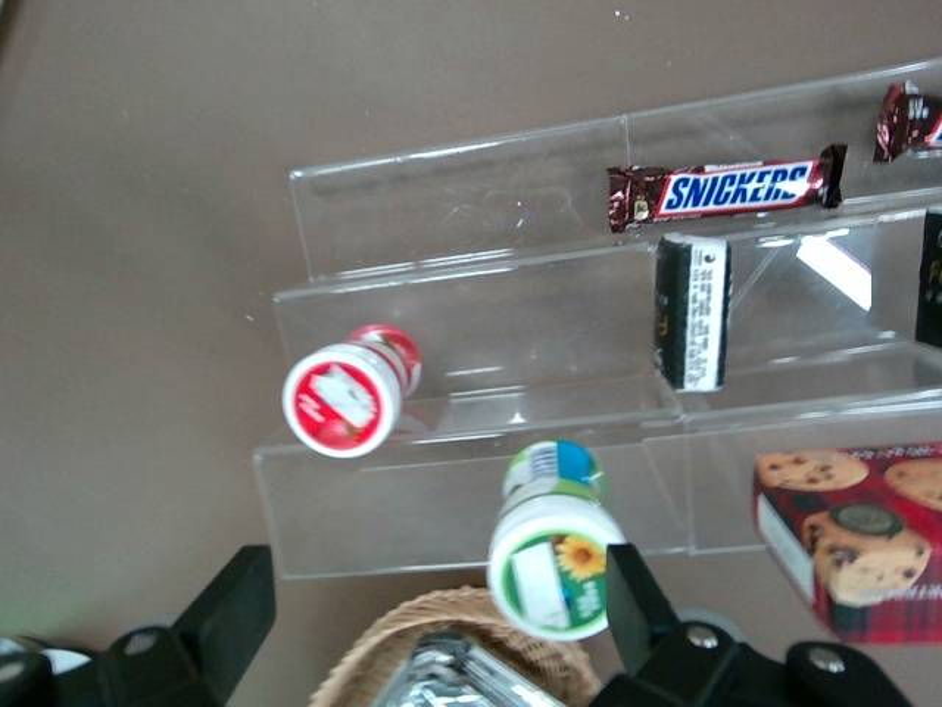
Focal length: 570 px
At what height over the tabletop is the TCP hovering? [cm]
28.6 cm.
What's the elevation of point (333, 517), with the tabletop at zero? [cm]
14.7 cm.
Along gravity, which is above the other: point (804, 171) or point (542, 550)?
Point (542, 550).
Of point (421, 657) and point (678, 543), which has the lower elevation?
Point (421, 657).
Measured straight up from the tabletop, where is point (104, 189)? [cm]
0.0 cm.
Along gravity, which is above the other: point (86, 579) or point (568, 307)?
Point (568, 307).
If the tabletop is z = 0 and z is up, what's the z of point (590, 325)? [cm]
8.2 cm.
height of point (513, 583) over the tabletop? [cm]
23.3 cm.
